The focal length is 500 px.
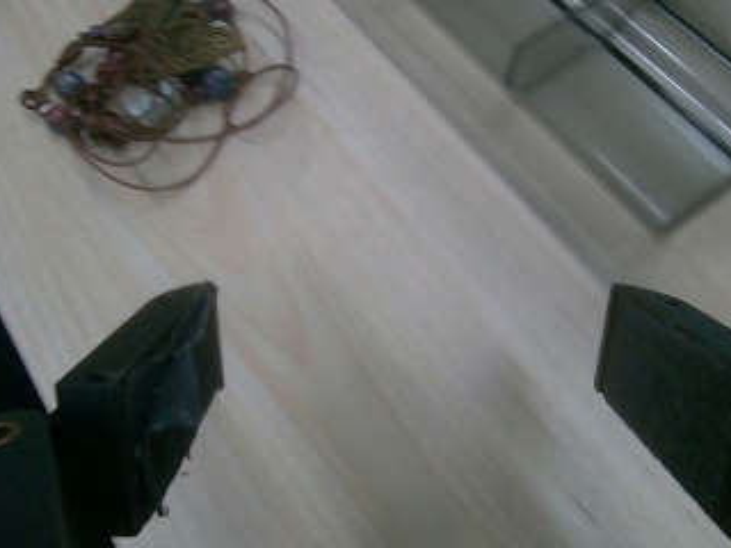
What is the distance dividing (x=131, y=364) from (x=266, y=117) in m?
0.110

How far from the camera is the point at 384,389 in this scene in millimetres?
128

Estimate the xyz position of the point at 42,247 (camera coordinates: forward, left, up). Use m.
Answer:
(0.143, 0.094, 0.008)

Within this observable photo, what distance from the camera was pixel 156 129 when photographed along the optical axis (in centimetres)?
15.2

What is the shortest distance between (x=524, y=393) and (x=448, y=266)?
0.128 feet

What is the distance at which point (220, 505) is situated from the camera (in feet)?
0.393

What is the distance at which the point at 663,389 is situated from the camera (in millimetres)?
79

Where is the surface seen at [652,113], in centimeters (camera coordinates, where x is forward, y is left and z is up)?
(15.3, -8.9, 5.0)

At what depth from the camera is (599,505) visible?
0.390ft

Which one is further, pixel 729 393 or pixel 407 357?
pixel 407 357

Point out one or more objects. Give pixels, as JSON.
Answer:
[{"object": "necklace", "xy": [151, 69]}]

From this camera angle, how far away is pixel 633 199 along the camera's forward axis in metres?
0.144

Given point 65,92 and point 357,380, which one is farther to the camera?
point 65,92

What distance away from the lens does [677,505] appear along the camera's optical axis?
11.9cm

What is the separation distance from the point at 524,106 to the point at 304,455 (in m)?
0.121

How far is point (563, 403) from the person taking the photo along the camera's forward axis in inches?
4.98

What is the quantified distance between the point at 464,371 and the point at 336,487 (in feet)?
0.142

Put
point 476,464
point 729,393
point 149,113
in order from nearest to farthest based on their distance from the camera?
point 729,393, point 476,464, point 149,113
